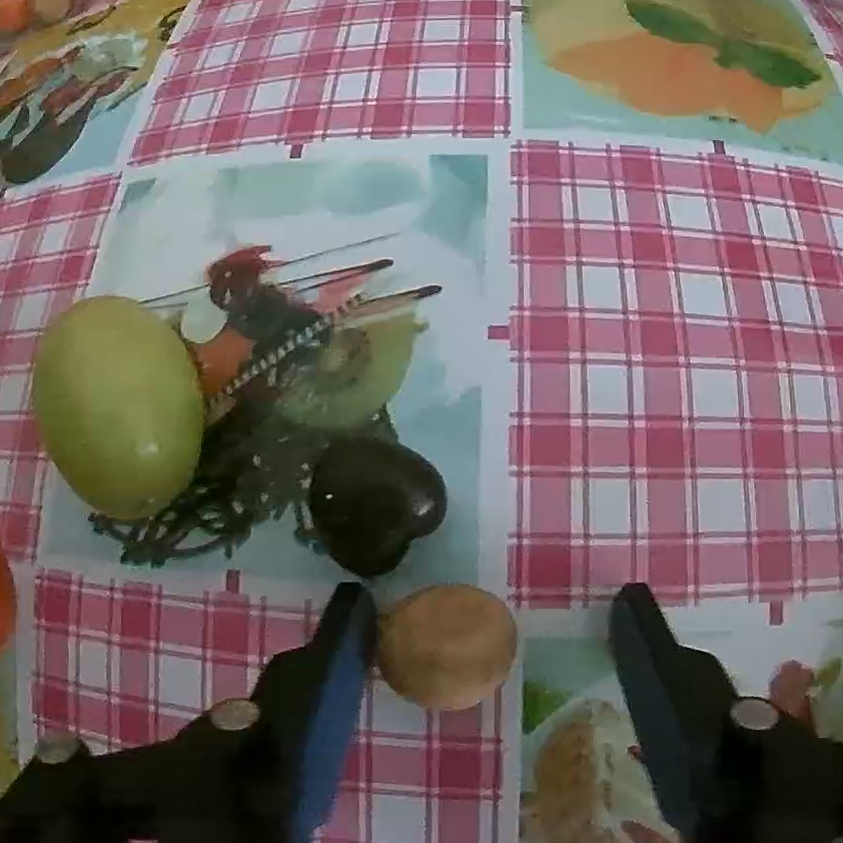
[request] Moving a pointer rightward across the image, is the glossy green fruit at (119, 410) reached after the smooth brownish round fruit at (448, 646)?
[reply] no
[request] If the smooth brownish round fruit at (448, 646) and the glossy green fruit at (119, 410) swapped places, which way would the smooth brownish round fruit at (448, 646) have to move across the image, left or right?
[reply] left
